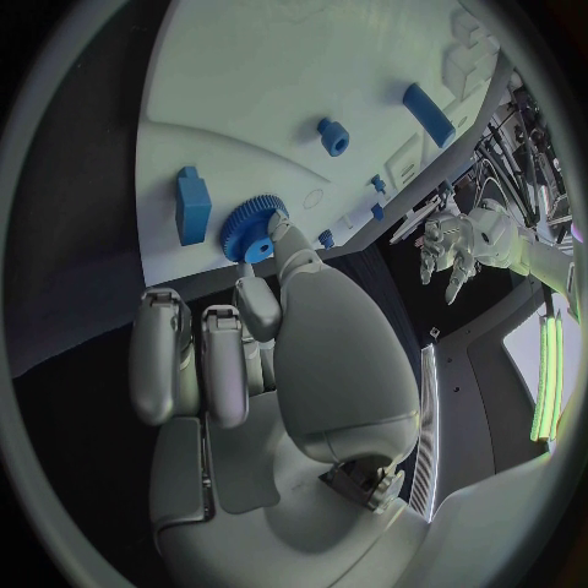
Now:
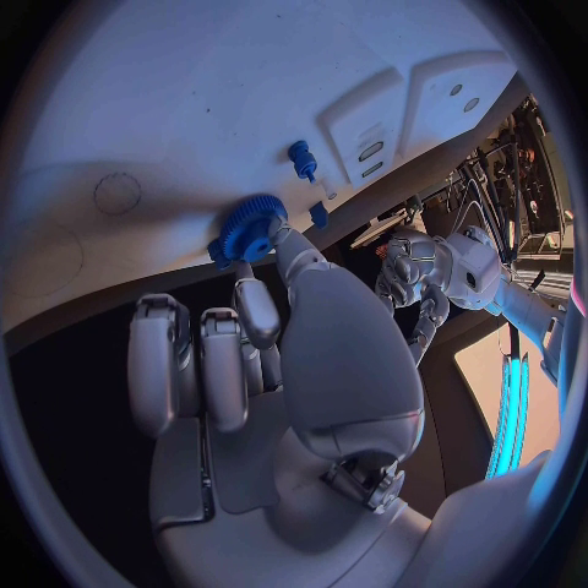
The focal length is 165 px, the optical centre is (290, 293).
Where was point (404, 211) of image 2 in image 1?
[437, 197]
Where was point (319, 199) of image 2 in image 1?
[377, 201]
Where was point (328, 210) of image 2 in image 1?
[382, 207]
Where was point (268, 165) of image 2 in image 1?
[363, 187]
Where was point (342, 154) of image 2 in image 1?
[394, 176]
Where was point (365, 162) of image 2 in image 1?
[405, 176]
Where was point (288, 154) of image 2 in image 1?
[371, 181]
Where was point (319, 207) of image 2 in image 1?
[376, 207]
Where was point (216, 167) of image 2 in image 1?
[347, 189]
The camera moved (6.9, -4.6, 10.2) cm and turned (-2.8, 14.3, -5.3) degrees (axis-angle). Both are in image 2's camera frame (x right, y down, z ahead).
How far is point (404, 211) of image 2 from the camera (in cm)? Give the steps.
In image 1: (437, 197)
Lens distortion: too large to triangulate
Depth by eye ≈ 122.0 cm
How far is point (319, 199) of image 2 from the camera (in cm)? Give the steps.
In image 1: (377, 201)
Lens distortion: too large to triangulate
Depth by eye ≈ 17.3 cm
